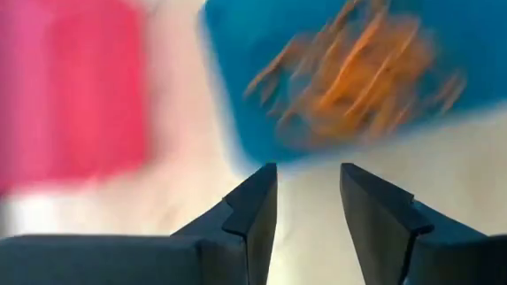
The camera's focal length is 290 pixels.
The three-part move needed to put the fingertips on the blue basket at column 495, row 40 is 13 cm right, 5 cm up and 10 cm forward.
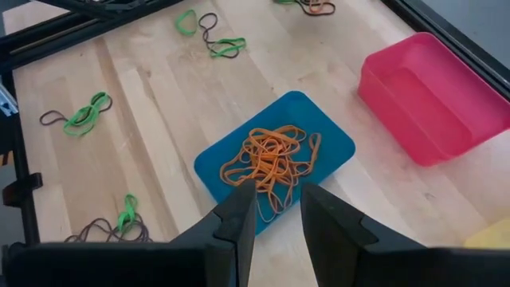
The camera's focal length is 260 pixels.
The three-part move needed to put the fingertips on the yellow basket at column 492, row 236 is 30 cm right, 17 cm down and 18 cm forward.
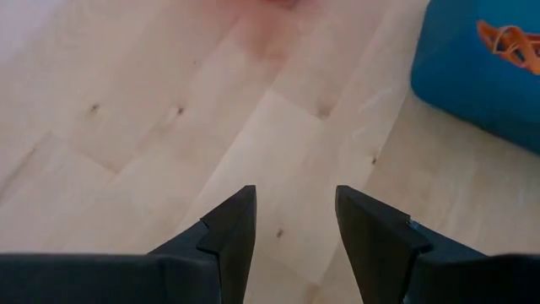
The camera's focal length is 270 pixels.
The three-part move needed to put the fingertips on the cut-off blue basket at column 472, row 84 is 12 cm right, 4 cm up and 9 cm forward.
